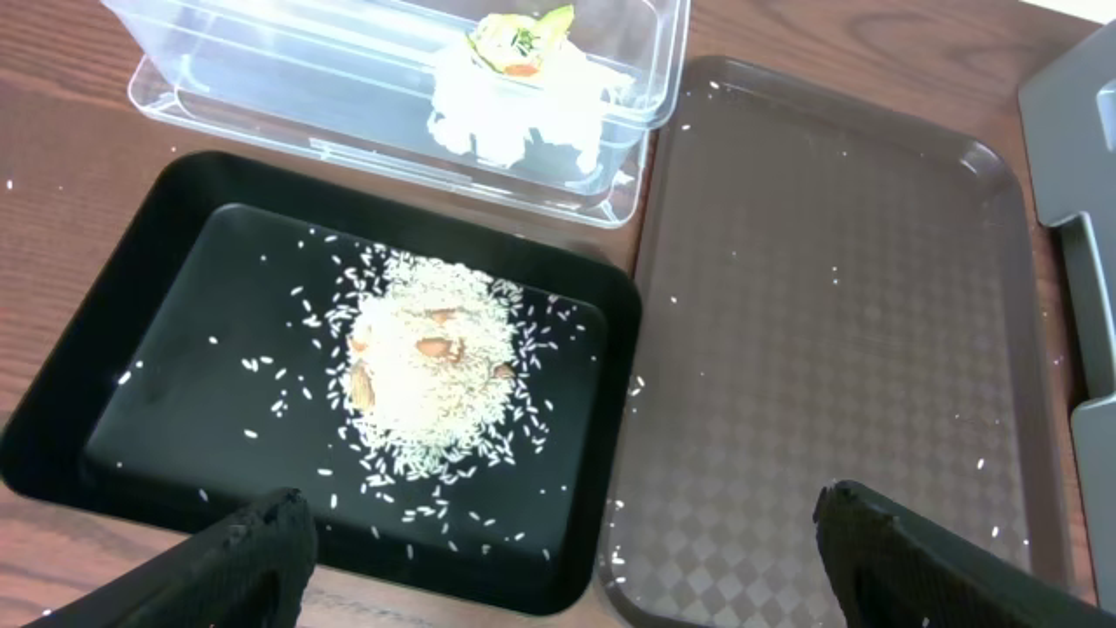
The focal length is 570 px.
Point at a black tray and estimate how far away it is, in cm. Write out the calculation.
Position in the image: (117, 450)
Opposite edges: (77, 313), (613, 439)
Size in pixels = sqrt((613 - 77)^2 + (439 - 313)^2) = 551 px
Real size: about 27.1 cm
Distance from the camera = focal length * real size / size in pixels = 570 * 27.1 / 551 = 28.0 cm
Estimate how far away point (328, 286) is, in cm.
32.9
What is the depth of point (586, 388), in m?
0.338
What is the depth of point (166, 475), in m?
0.281
